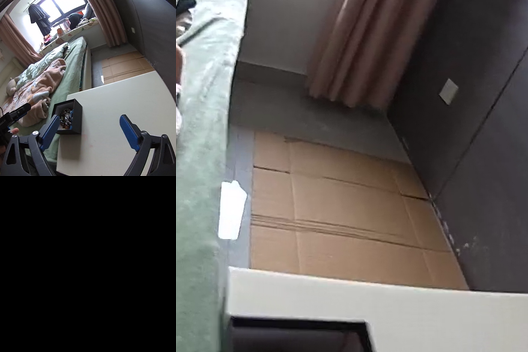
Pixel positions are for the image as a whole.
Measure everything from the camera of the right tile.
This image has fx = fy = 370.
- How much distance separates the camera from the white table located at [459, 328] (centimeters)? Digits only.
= 36.5
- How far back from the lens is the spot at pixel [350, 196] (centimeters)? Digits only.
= 125.4
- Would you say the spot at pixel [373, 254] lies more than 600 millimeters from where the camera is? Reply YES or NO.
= YES
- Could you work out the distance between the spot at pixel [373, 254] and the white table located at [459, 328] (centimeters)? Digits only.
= 70.8
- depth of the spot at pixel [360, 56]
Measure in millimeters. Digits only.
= 1597
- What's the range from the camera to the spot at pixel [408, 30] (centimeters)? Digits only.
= 157.8
